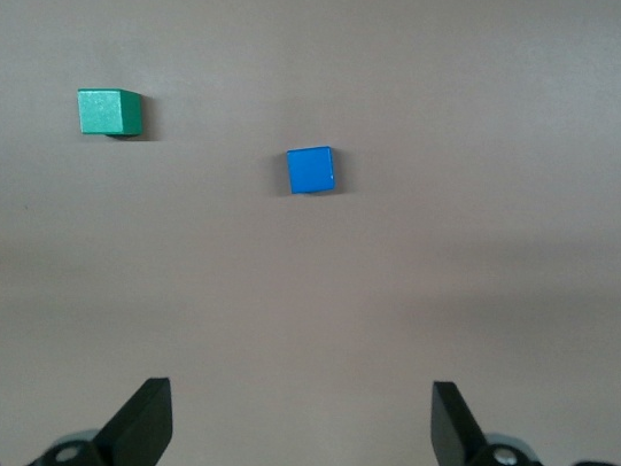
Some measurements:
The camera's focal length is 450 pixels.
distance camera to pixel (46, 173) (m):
0.577
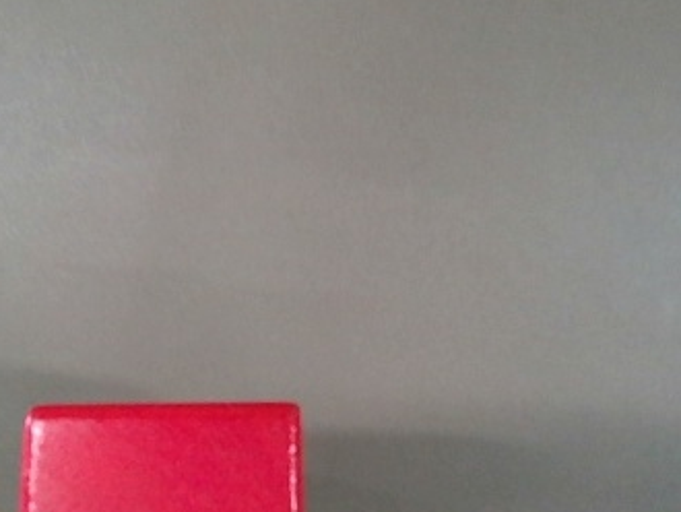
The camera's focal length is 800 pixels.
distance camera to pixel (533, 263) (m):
0.268
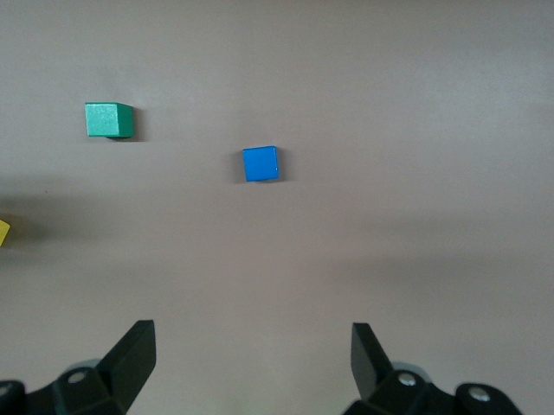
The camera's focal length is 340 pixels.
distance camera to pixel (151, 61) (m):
0.527
